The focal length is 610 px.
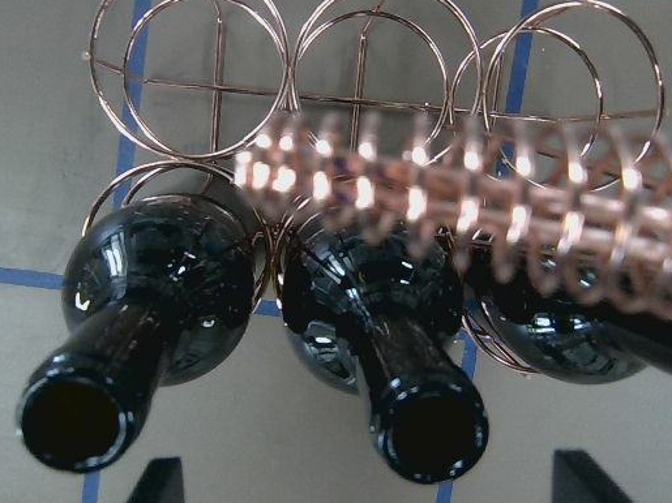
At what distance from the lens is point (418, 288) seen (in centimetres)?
21.6

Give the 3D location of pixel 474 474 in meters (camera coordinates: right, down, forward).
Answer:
(0.096, 0.156, 0.427)

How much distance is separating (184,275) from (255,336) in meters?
0.192

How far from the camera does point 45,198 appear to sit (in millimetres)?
374

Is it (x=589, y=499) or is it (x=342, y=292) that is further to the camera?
(x=342, y=292)

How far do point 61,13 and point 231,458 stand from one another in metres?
0.303

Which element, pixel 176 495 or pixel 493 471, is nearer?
pixel 176 495

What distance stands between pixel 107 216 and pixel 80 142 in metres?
0.165

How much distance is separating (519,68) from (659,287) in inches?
10.05

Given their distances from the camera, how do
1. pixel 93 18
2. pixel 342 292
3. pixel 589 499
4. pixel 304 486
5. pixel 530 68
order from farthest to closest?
pixel 304 486 > pixel 530 68 > pixel 93 18 > pixel 342 292 > pixel 589 499

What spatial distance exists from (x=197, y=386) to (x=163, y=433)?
4.0cm

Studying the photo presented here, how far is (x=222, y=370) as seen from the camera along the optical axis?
400mm

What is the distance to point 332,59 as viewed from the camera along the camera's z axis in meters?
0.376

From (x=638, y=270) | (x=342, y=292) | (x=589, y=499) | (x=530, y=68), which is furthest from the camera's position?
(x=530, y=68)

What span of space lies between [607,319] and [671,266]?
0.192ft

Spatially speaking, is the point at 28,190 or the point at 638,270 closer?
the point at 638,270

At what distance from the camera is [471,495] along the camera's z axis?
1.405 ft

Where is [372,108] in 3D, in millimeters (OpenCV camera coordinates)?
(23, -90, 382)

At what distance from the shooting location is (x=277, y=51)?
37.3 cm

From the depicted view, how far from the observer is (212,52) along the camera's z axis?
14.57 inches

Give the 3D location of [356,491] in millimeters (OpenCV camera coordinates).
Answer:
(14, 166, 420)

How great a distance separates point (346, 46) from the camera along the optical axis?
0.376 metres

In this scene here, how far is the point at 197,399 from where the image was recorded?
40.1 centimetres
